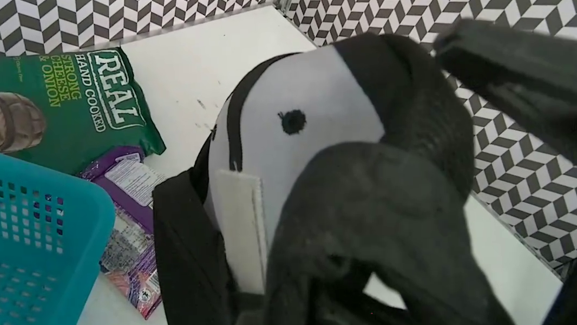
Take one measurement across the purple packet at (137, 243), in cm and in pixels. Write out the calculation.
Physical span ≈ 18.1 cm
Edges: (116, 148), (152, 310)
Span in the image = sqrt((152 - 116)^2 + (310 - 148)^2) = 166 px
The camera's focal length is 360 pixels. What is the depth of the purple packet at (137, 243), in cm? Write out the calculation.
Distance from the camera = focal length * physical span / span in the image = 360 * 18.1 / 166 = 39.3 cm
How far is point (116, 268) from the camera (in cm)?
38.0
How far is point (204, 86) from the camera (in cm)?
61.3
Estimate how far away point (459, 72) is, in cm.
8.6
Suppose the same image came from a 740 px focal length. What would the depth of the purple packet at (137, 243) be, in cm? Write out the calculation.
Distance from the camera = focal length * physical span / span in the image = 740 * 18.1 / 166 = 80.7 cm
